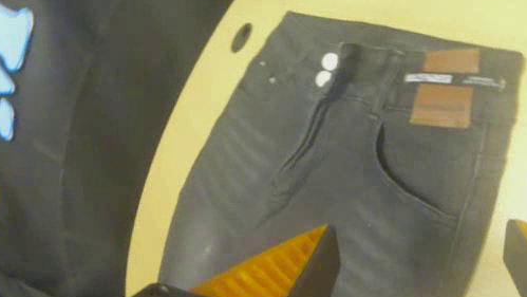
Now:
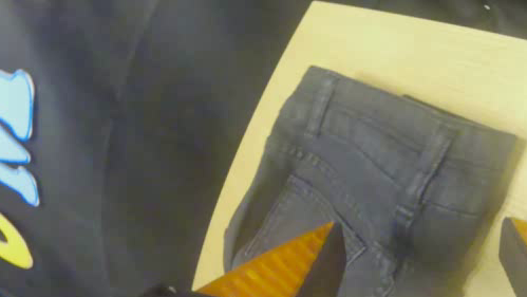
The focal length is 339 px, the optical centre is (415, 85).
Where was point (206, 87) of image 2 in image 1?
[170, 36]
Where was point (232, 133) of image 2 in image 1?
[186, 77]
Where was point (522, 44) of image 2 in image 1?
out of view
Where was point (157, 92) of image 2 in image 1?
[132, 38]
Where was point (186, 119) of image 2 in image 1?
[151, 62]
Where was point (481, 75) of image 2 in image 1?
out of view
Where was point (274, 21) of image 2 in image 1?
out of view
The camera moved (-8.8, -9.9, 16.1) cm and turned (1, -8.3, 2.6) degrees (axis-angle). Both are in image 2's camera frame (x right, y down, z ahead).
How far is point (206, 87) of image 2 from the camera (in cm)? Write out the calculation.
In image 1: (170, 36)
Lens distortion: too large to triangulate
Depth ≈ 57.2 cm
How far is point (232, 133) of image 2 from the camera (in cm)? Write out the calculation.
In image 1: (186, 77)
Lens distortion: too large to triangulate
Depth ≈ 62.7 cm
